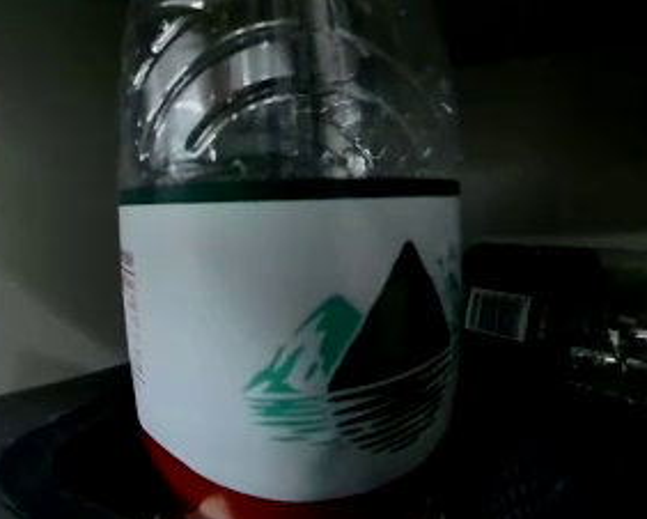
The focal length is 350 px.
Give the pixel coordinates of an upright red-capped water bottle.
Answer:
(287, 283)

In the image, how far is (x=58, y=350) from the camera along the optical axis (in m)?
0.14

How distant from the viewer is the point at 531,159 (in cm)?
24.9

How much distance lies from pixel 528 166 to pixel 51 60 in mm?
322

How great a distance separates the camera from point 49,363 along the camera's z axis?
0.450ft

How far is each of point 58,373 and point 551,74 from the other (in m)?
0.38

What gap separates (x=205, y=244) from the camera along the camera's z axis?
1.89 inches

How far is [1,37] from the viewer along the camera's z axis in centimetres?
9.2

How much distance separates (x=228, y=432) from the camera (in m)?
0.05

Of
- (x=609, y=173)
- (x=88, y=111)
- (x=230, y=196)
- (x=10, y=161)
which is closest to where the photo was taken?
(x=230, y=196)

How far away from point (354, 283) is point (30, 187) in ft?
0.50

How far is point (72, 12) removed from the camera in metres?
0.11

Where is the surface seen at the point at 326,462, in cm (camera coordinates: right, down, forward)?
(0.1, 3.3, 5.5)

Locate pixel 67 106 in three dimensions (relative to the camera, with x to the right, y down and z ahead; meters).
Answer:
(-0.118, -0.066, 0.125)

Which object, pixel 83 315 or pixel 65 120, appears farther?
pixel 83 315

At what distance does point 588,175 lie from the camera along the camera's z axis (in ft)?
0.75

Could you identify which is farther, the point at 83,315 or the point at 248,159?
the point at 83,315

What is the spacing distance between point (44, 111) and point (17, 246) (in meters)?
0.06
